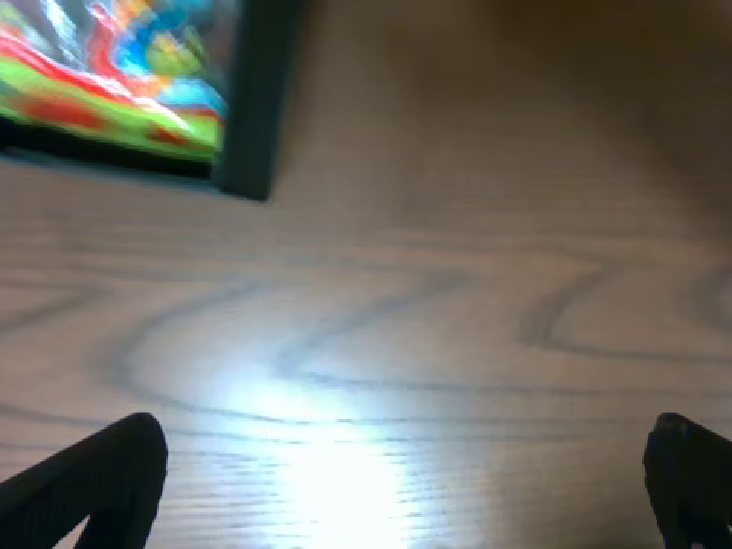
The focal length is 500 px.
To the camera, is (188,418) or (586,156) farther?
(188,418)

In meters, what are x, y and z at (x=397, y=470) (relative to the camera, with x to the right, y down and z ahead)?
(0.019, 0.112, 0.283)

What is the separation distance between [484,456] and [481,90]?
0.205 metres

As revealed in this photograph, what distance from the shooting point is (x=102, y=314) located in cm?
28.0

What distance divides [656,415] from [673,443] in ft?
0.754

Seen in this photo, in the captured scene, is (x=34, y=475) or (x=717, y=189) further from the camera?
(x=717, y=189)

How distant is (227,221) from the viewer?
0.897ft

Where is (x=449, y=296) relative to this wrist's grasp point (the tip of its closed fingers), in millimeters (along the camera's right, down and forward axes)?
(40, -22, 178)

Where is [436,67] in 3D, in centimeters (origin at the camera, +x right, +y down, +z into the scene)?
(3.9, -11.1, 26.3)

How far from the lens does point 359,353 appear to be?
0.277m

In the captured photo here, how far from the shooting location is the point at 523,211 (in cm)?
26.7

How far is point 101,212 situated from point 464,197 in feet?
0.643

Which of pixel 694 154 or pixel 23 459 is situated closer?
pixel 694 154

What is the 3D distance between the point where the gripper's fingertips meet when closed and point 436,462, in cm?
20.4

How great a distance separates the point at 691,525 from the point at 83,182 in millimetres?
298

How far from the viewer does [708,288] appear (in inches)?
10.50

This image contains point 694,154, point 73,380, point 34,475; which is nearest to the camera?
point 34,475

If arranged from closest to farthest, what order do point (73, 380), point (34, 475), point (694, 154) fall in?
point (34, 475) < point (694, 154) < point (73, 380)

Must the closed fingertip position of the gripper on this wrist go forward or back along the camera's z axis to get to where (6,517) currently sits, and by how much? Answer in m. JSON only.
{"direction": "back", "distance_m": 0.031}

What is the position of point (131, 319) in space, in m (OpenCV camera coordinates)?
(-0.127, 0.025, 0.280)

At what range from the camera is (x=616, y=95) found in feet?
0.853

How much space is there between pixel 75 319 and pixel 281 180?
136mm

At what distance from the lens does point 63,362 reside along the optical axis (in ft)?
0.930

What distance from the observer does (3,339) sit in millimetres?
283

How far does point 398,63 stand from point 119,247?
18.0cm

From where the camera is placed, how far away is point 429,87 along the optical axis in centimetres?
26.4

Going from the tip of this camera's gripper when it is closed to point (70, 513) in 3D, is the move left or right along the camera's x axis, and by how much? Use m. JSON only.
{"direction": "left", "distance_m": 0.049}
